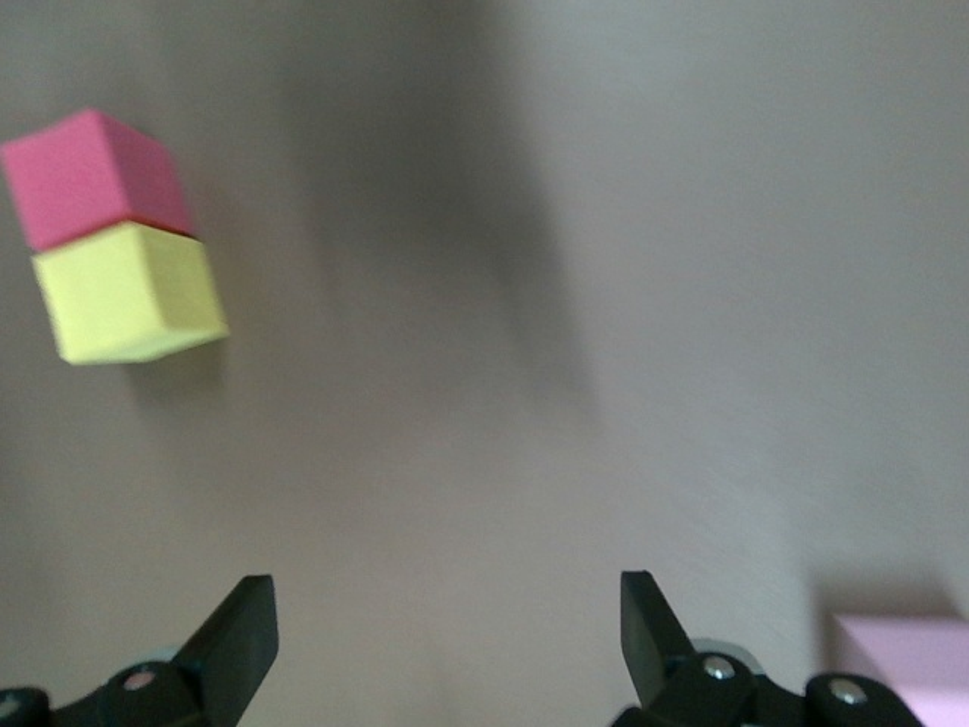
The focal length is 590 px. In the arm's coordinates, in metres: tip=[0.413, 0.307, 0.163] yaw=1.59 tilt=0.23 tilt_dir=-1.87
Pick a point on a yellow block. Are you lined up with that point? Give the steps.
Yellow block: pixel (129, 291)
Going straight down, the gripper lands at: (532, 459)
Gap right in the image ≈ -0.203 m
Gap up in the image ≈ 0.095 m
Image right, in the arm's axes = (cos(yaw), sin(yaw)) = (cos(1.59), sin(1.59)) = (-0.019, 1.000)
Image up, in the arm's axes = (-sin(yaw), cos(yaw)) = (-1.000, -0.019)
Move = gap right * image right + gap up * image up = -0.203 * (-0.019, 1.000) + 0.095 * (-1.000, -0.019) = (-0.091, -0.205) m
Target = tip + move = (0.413, 0.307) + (-0.091, -0.205) = (0.322, 0.102) m
Length of the move = sqrt((-0.091)^2 + (-0.205)^2) = 0.224 m
Lined up (within 0.02 m)? 0.224 >= 0.02, so no
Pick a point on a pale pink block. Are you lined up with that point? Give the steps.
Pale pink block: pixel (916, 655)
Going straight down, the gripper lands at: (532, 459)
Gap right in the image ≈ 0.187 m
Gap up in the image ≈ -0.088 m
Image right, in the arm's axes = (cos(yaw), sin(yaw)) = (cos(1.59), sin(1.59)) = (-0.019, 1.000)
Image up, in the arm's axes = (-sin(yaw), cos(yaw)) = (-1.000, -0.019)
Move = gap right * image right + gap up * image up = 0.187 * (-0.019, 1.000) + (-0.088) * (-1.000, -0.019) = (0.084, 0.189) m
Target = tip + move = (0.413, 0.307) + (0.084, 0.189) = (0.497, 0.496) m
Length of the move = sqrt(0.084^2 + 0.189^2) = 0.207 m
Lined up (within 0.02 m)? 0.207 >= 0.02, so no
